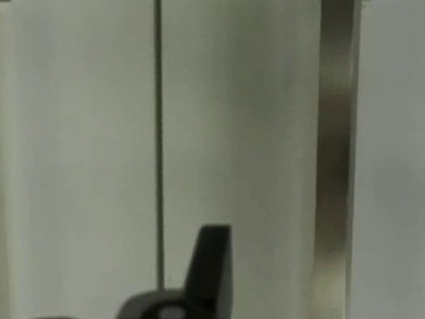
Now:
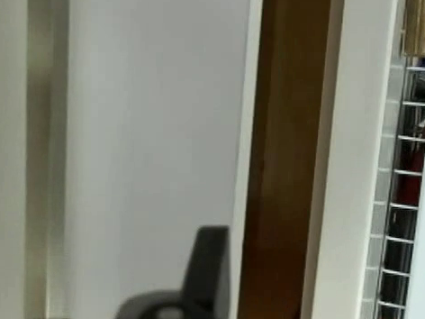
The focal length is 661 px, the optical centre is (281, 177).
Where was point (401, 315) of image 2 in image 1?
out of view
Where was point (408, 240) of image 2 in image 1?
out of view
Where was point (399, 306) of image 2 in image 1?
out of view
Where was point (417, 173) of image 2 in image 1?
out of view
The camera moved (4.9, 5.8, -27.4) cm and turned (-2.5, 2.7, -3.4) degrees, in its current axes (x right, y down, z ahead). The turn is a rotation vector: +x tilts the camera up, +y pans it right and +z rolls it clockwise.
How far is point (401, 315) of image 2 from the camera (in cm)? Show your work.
In image 1: out of view, so can't triangulate
Depth by eye ≈ 70.1 cm
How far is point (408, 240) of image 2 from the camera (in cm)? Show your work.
In image 1: out of view, so can't triangulate
Depth by eye ≈ 67.8 cm
